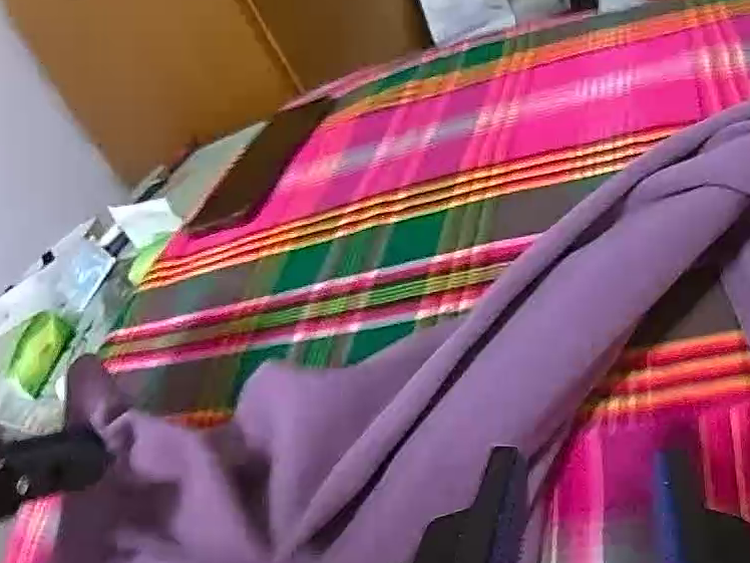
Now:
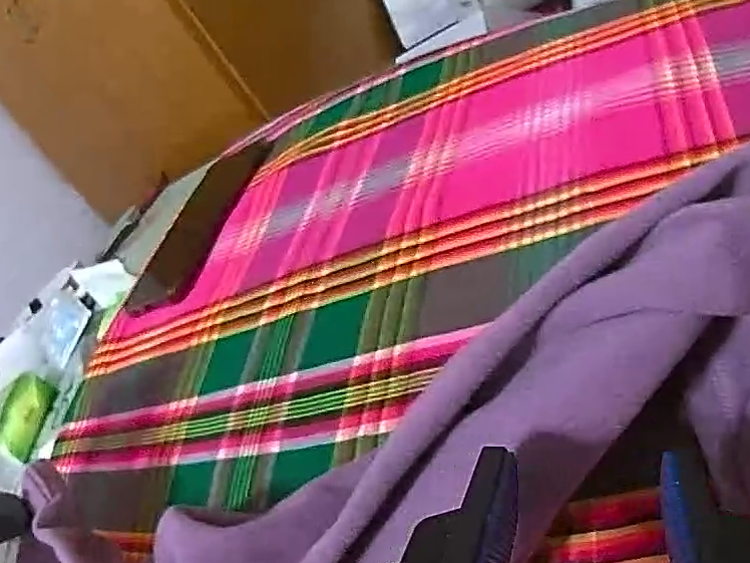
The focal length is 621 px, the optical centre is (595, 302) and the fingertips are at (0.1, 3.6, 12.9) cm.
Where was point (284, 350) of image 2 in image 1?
[362, 255]
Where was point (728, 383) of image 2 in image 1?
out of view
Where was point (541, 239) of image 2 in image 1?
[602, 172]
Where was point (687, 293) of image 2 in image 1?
[737, 176]
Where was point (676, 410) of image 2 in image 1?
[716, 276]
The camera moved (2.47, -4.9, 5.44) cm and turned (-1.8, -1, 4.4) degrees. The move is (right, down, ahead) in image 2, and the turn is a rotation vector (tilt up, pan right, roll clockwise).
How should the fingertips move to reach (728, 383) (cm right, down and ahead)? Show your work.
Match in image 1: out of view, so can't triangulate
Depth ~ 15.1 cm
Right of the camera = (x - centre x) * depth / focal length = (728 - 595) * 15.1 / 621 = 3.2 cm
Down from the camera = (y - centre y) * depth / focal length = (383 - 302) * 15.1 / 621 = 2.0 cm
Offset = (right, down, depth) - fingertips = (3.2, 2.0, 15.1) - (0.1, 3.6, 12.9) = (3.1, -1.6, 2.2) cm
Is that point where the fingertips would close? no
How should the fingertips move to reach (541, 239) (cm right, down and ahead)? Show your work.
Match in image 1: (602, 172)
Lens distortion: small
Corrected for the turn = (602, 172) rotated by (1.8, 1, -4.4) degrees = (602, 151)
Disparity in y = 151 - 239 = -88 px
Pixels from centre = 151 - 302 = -151 px
Depth = (focal length * move down - pixels from centre * move ahead) / disparity = (621 * (-4.9) - (-151) * 5.44) / (-88) = (-3042.9 - (-821.44)) / (-88) = -2221.46 / (-88) = 25.2 cm
Right of the camera = (x - centre x) * depth / focal length = (541 - 595) * 25.2 / 621 = -2.2 cm
Down from the camera = (y - centre y) * depth / focal length = (239 - 302) * 25.2 / 621 = -2.6 cm
Offset = (right, down, depth) - fingertips = (-2.2, -2.6, 25.2) - (0.1, 3.6, 12.9) = (-2.3, -6.2, 12.3) cm
Is that point where the fingertips would close? no
